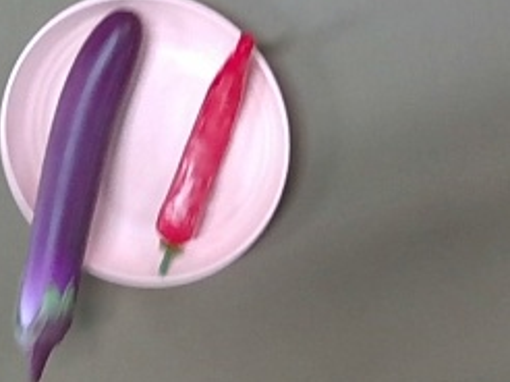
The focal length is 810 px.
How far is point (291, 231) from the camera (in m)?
0.555
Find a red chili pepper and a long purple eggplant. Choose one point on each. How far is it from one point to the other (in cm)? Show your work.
Red chili pepper: pixel (204, 152), depth: about 52.5 cm
Long purple eggplant: pixel (98, 79), depth: about 51.0 cm
Difference in the image plane: about 8.0 cm
Depth difference = 52.5 - 51.0 = 1.5 cm
Total distance = sqrt(difference in the image plane^2 + depth difference^2) = sqrt(8.0^2 + 1.5^2) = 8.1 cm
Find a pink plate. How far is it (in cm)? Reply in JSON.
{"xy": [189, 38], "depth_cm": 53.0}
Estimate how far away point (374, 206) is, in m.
0.545
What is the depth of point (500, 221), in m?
0.537
